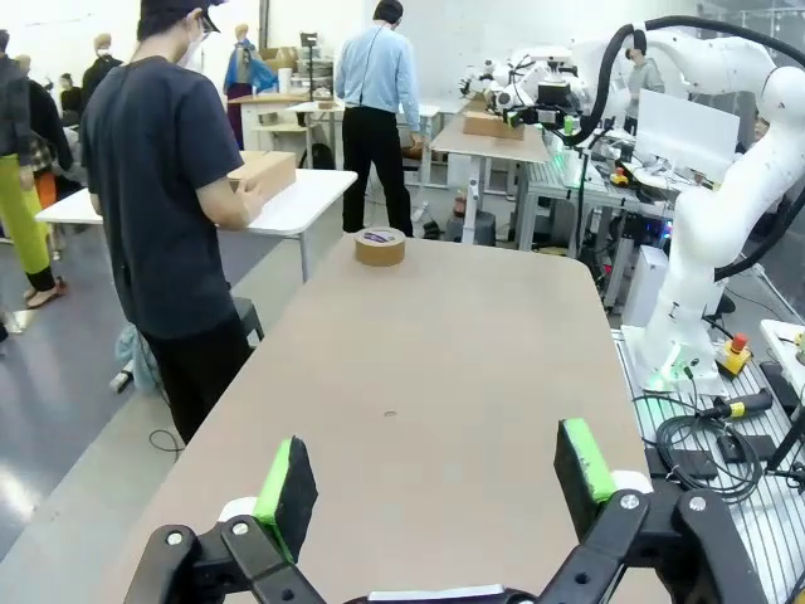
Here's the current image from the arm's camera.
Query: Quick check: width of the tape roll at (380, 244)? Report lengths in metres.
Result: About 0.105m.
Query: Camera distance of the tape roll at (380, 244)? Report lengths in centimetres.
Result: About 95.8cm.
